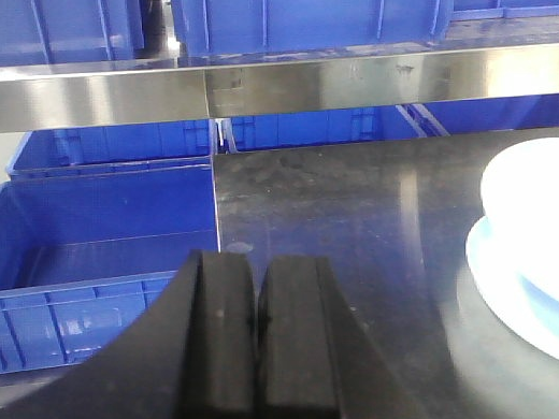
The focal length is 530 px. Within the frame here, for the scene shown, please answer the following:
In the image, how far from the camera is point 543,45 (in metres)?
0.57

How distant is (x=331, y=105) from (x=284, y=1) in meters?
0.13

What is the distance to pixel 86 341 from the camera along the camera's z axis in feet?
2.79

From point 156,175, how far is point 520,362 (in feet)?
2.74

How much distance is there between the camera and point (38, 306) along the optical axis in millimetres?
786

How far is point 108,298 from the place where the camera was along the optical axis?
81.0 cm

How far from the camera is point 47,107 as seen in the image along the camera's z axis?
52.8 centimetres

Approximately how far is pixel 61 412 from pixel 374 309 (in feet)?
1.15

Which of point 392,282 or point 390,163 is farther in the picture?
point 390,163

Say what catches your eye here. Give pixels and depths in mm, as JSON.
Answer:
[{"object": "blue crate", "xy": [84, 262], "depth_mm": 1084}]

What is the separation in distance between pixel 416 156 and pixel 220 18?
10.27 inches

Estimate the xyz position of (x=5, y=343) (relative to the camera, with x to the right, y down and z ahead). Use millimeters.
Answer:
(-423, 207, 812)

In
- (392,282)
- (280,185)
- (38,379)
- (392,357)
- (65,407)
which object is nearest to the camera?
(65,407)

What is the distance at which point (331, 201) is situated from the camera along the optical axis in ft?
1.68

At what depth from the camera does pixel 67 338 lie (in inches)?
33.05

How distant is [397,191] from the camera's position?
526 mm

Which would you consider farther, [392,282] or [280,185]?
[280,185]

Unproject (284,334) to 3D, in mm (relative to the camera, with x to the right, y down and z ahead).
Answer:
(1, 21, 89)
